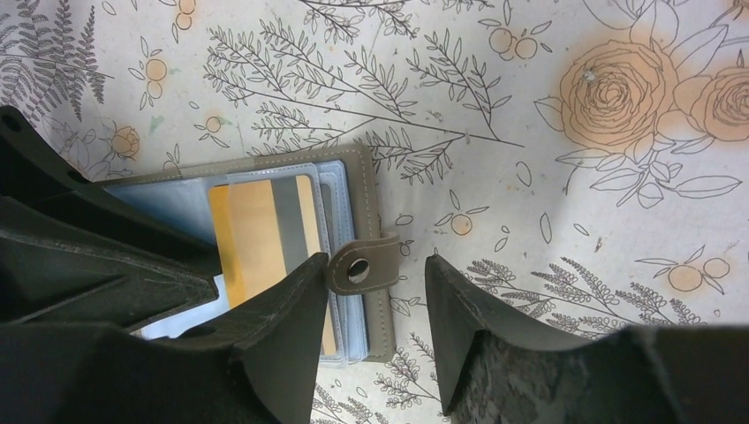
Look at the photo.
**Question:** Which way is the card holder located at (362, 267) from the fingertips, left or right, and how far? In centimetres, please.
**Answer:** Left: 0.5 cm

